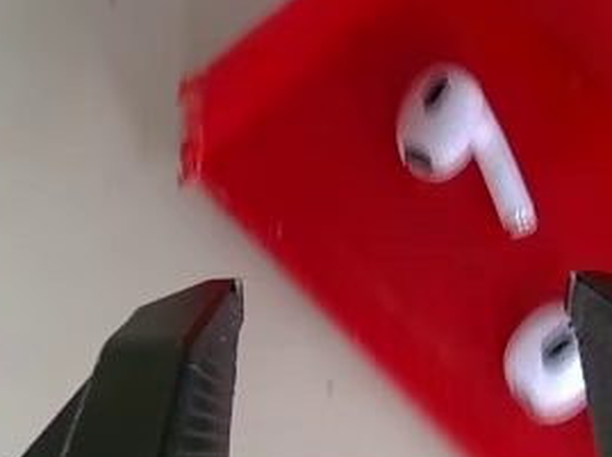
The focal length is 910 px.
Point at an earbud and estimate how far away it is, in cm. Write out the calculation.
Location: (449, 126)
Edge pixels: (425, 178), (505, 139)
Span in the image = sqrt((505 - 425)**2 + (178 - 139)**2) = 89 px
Physical span ~ 1.8 cm
Distance = focal length * physical span / span in the image = 910 * 1.8 / 89 = 18.4 cm
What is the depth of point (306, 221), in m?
0.178
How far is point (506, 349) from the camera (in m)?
0.174
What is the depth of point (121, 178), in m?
0.178
